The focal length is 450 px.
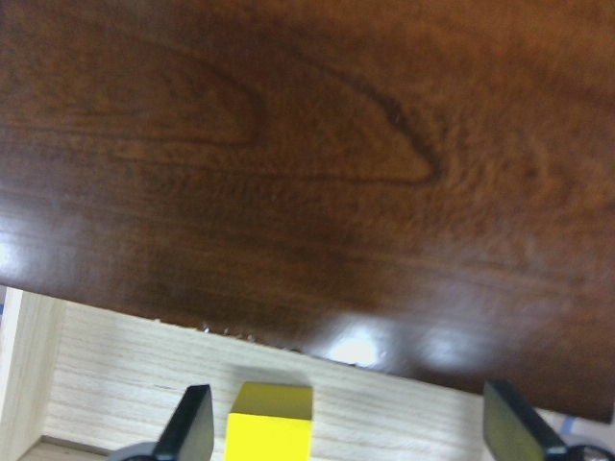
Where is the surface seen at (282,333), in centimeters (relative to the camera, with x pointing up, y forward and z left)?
(-5.0, 21.7, 1.4)

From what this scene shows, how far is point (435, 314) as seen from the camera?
21.8cm

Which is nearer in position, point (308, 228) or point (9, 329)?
point (308, 228)

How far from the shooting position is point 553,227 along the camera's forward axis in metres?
0.219

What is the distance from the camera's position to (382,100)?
0.218 meters

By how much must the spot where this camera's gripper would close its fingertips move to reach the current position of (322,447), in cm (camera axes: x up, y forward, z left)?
(-9.1, 14.7, 0.4)

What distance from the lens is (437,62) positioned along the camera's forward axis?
21.8 centimetres

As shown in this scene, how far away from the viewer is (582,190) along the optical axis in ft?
0.718

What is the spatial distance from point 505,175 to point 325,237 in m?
0.094

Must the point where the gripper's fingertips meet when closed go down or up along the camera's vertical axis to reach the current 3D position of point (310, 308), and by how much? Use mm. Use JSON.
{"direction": "up", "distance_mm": 20}

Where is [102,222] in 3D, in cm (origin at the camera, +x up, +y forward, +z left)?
(0.5, 21.7, 10.1)

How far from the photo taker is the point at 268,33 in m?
0.217

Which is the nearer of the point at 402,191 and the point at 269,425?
the point at 402,191

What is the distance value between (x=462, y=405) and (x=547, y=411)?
9.2 cm

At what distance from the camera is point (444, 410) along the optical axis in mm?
305

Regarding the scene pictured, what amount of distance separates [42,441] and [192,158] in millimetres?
240

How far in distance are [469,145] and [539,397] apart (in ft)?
0.421

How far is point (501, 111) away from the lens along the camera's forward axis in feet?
0.717

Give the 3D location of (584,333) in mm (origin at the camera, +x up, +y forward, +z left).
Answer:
(-50, 219, -135)

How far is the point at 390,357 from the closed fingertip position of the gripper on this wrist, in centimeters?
6.4

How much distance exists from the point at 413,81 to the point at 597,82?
9.1 centimetres

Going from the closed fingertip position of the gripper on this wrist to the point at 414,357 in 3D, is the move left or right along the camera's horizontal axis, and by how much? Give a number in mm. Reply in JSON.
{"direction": "right", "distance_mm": 39}

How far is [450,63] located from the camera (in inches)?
8.59

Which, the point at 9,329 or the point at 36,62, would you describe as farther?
the point at 9,329

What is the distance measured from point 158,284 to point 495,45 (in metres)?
0.202
